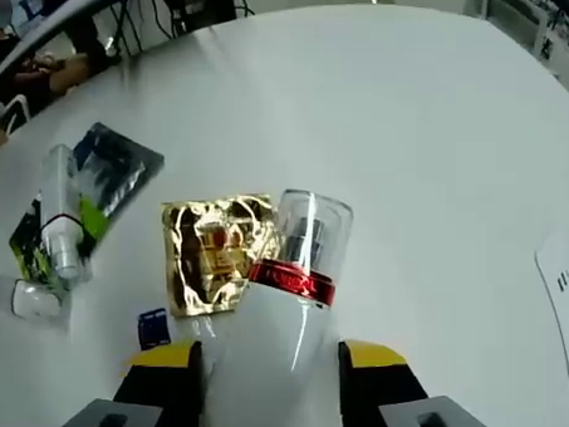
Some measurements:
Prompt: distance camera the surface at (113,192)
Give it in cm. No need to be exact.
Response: 17 cm.

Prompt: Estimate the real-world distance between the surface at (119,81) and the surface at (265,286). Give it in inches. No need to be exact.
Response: 13 in.

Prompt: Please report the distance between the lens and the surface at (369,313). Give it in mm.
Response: 133 mm.

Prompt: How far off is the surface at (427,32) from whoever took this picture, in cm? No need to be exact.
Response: 31 cm.

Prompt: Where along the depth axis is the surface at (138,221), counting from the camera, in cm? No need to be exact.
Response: 16 cm.

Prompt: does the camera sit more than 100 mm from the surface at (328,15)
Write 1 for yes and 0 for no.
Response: 1

